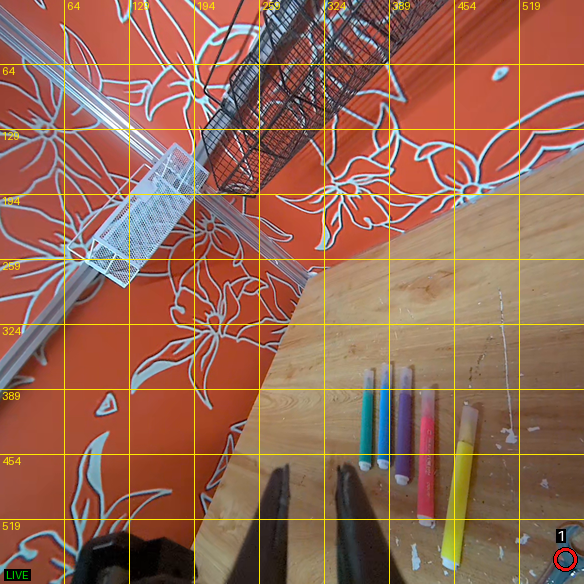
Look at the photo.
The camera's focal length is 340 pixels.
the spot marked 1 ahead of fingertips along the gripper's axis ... 7.0 cm
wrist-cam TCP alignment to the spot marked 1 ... 18.1 cm right, 18.1 cm down
